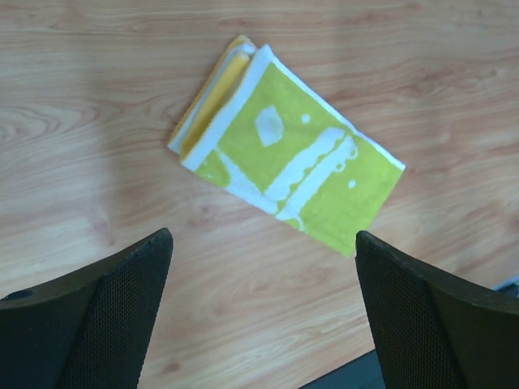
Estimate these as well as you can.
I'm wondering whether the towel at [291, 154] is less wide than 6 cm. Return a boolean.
False
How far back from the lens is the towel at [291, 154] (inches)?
Roughly 12.5 in
